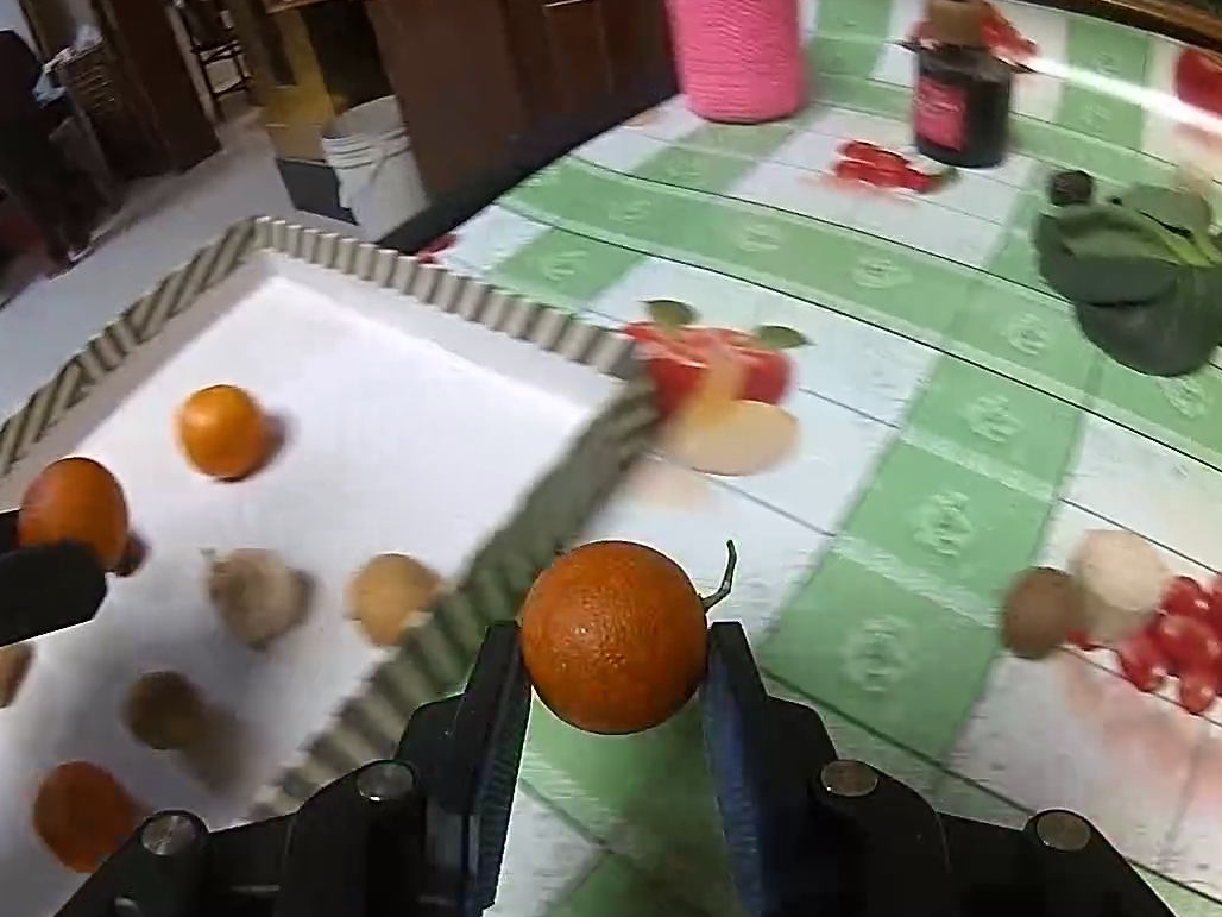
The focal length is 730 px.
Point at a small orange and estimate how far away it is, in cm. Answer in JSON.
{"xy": [612, 626], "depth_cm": 10.4}
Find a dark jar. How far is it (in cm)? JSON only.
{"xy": [962, 89], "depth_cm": 31.4}
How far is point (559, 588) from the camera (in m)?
0.110
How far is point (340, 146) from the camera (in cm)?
169.8
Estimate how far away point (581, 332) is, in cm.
22.9
